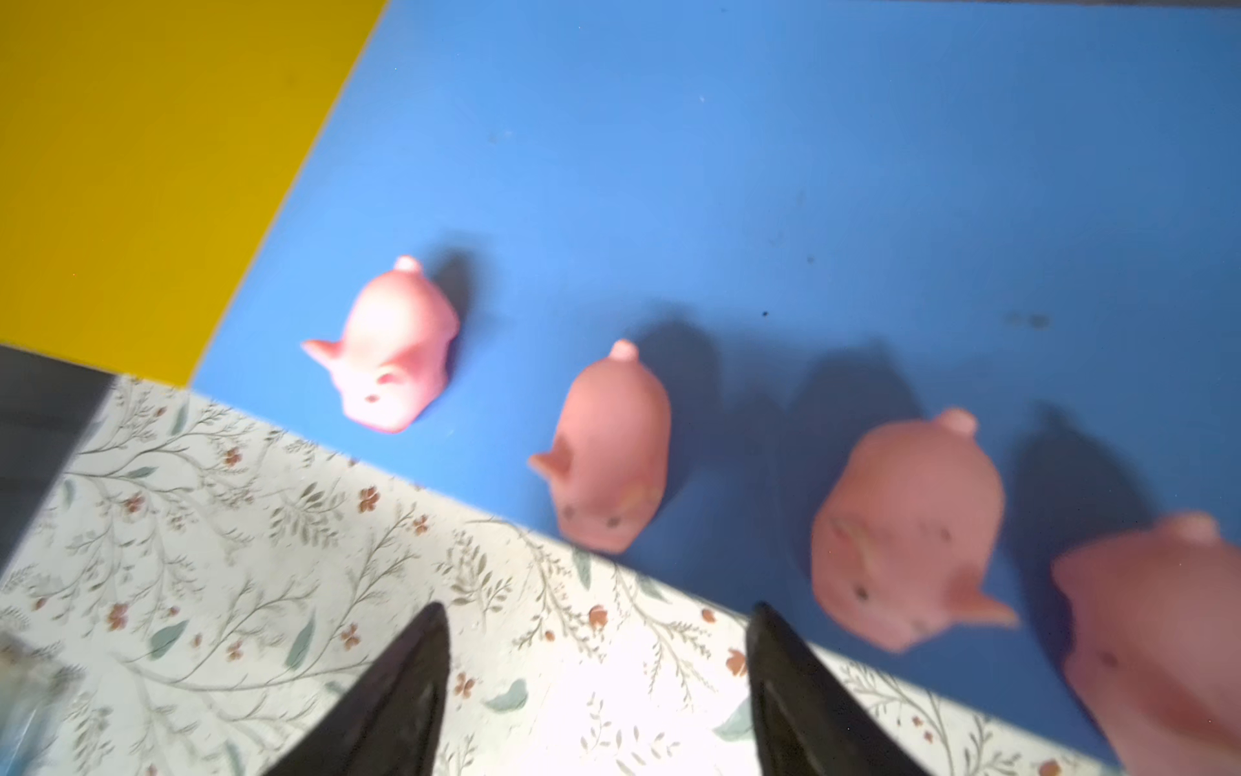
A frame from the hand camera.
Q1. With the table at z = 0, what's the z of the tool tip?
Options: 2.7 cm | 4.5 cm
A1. 2.7 cm

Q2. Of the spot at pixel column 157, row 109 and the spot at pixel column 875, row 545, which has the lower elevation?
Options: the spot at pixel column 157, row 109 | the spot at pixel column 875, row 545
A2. the spot at pixel column 875, row 545

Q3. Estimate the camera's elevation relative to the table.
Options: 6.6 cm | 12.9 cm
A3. 12.9 cm

